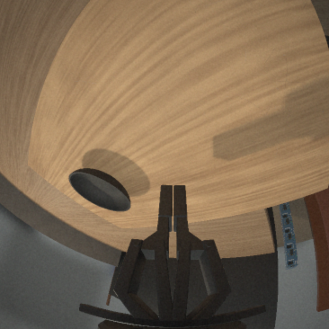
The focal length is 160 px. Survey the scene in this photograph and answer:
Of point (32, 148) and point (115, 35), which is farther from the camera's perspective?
point (32, 148)

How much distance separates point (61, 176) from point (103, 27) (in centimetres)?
25.9

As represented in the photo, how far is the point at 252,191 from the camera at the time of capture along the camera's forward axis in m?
0.167

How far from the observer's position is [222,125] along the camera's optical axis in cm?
11.4

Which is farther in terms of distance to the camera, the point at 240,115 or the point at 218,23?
the point at 240,115

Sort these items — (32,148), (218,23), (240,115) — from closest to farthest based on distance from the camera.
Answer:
(218,23)
(240,115)
(32,148)

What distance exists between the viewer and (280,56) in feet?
0.202

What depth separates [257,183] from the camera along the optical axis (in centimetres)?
15.4

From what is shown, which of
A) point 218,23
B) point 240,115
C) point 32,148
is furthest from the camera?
point 32,148

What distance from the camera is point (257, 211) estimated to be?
0.659 ft

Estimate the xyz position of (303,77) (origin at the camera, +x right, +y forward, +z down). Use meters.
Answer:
(0.094, 0.064, -0.061)

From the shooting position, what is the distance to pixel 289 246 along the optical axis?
3.252 ft

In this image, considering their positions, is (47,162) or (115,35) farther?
(47,162)

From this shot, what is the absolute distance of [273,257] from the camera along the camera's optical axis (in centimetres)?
39.9

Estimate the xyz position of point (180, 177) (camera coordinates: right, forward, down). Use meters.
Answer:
(0.018, 0.175, 0.015)

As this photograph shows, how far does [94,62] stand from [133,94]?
0.042 m

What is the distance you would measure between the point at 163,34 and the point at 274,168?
154 millimetres

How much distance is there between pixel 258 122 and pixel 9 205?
94.5cm

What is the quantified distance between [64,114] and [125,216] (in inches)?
9.74

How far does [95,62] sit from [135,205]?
0.725 feet

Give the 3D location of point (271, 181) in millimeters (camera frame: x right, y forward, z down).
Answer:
(120, 147, 19)

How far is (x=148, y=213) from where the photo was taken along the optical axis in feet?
0.897

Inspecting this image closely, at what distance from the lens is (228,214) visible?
0.725ft
